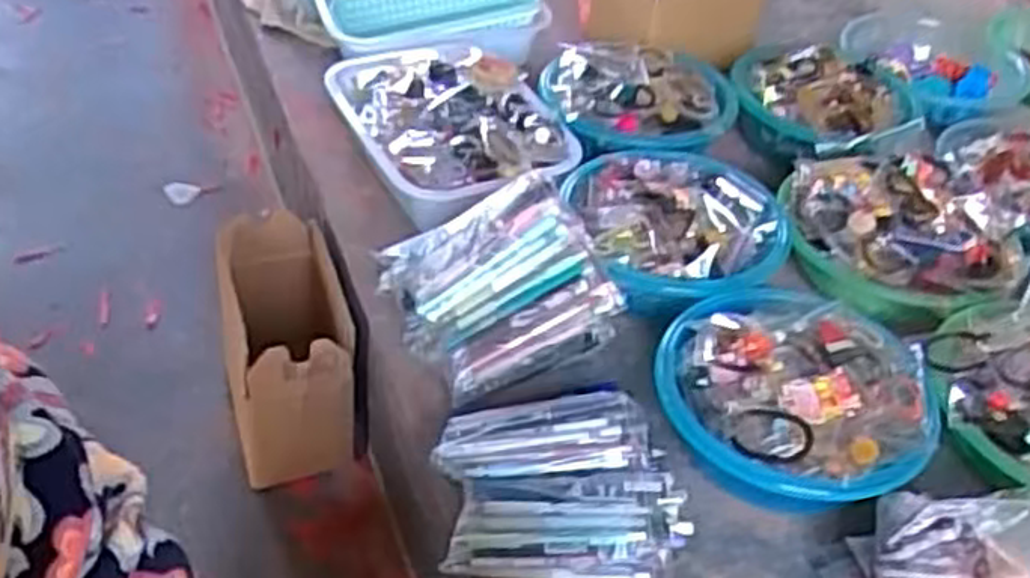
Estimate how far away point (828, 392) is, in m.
0.821
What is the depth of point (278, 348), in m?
1.023
